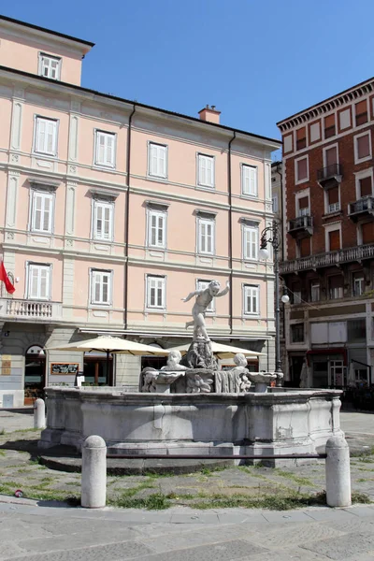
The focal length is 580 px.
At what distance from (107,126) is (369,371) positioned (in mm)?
21188

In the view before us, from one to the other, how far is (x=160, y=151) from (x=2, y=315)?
12.4 meters

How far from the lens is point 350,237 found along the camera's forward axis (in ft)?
127

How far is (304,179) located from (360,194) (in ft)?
17.9

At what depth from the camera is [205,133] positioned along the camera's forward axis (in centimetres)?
3288

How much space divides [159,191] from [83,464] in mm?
24427

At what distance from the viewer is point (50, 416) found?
40.0 feet

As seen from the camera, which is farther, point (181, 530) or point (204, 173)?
point (204, 173)

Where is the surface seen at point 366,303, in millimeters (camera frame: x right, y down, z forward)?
(11323, 1449, 36719)

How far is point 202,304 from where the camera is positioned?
1361 cm

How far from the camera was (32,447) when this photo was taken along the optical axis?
480 inches

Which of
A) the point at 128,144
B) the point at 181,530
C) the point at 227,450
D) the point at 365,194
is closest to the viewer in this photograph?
the point at 181,530

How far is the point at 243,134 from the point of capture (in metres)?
33.8

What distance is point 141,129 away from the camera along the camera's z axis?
101 ft

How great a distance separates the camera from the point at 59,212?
27672mm

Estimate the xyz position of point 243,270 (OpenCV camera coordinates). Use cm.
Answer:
(319, -55, 3272)

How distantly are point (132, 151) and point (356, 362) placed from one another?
62.1ft

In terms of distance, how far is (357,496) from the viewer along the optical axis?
7.84m

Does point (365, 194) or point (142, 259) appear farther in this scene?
point (365, 194)

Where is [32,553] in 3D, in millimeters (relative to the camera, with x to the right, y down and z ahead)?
(-1513, 2664, 5676)

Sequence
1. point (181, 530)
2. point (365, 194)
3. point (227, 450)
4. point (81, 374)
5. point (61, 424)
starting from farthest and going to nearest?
point (365, 194) > point (81, 374) > point (61, 424) > point (227, 450) > point (181, 530)

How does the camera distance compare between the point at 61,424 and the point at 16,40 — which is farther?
the point at 16,40

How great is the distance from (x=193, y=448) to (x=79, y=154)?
21.5 metres
